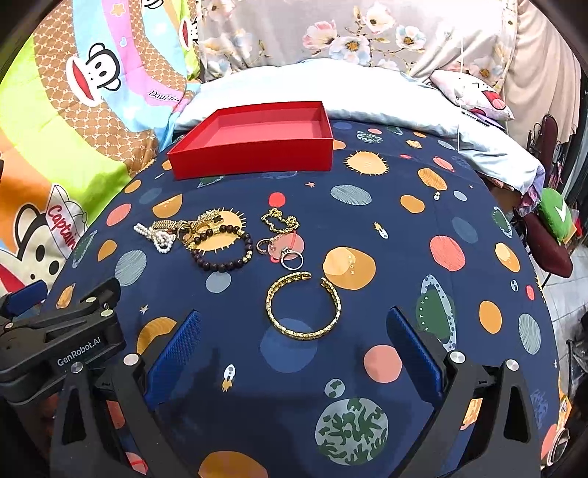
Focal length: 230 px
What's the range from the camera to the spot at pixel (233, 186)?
approximately 288 mm
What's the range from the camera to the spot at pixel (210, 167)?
approximately 299 mm
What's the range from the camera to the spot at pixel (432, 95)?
approximately 753 mm
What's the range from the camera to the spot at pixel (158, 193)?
approximately 299 mm
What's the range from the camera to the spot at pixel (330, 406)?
approximately 127 mm
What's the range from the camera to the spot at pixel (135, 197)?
approximately 302 mm
